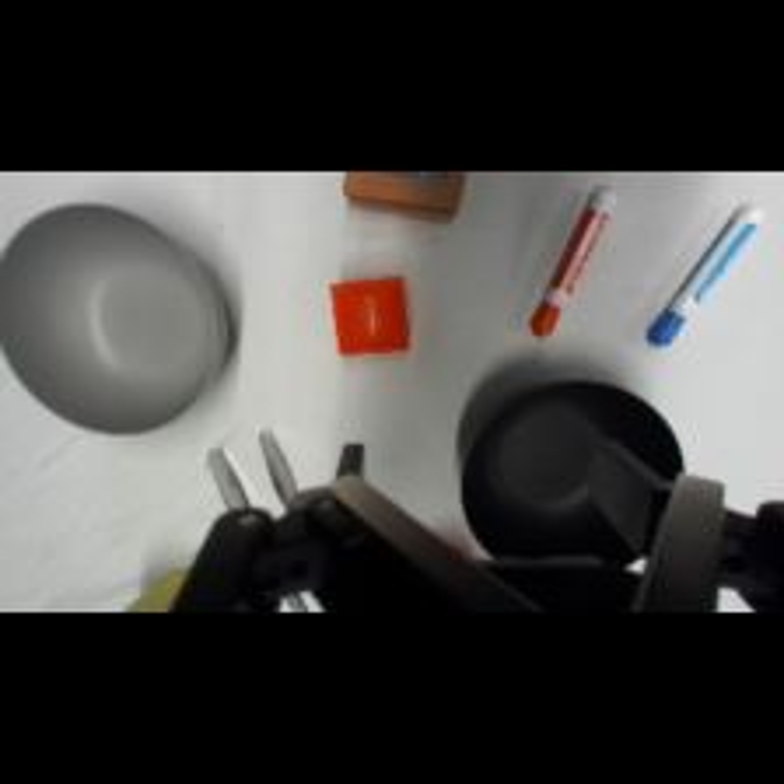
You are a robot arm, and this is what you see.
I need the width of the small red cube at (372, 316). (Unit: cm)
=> 5.9 centimetres.
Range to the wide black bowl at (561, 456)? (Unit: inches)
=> 15.5 inches.
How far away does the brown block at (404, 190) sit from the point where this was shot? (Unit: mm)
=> 317 millimetres.
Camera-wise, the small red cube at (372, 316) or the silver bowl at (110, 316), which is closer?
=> The small red cube.
